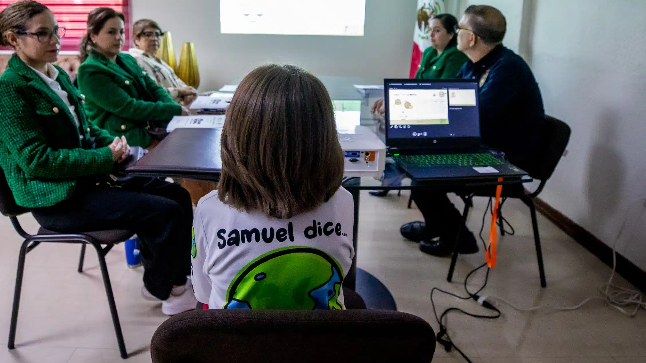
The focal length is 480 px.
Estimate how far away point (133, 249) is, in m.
2.289
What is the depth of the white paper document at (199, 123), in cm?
210.5
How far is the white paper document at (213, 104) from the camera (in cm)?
266.8
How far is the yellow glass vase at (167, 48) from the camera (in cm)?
418.4
